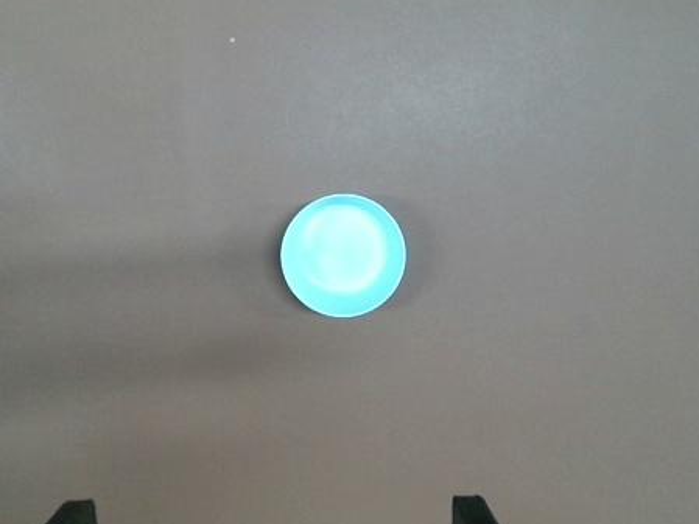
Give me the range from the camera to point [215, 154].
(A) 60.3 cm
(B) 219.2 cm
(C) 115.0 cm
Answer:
A
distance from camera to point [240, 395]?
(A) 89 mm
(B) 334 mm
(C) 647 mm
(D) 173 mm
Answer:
C
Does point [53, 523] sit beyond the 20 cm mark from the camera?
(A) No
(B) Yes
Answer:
A
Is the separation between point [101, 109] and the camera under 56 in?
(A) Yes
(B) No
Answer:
A
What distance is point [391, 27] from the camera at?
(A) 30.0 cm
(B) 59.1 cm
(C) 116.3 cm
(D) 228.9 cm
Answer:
B
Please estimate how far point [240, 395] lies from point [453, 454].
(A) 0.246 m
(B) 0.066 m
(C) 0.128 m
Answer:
A
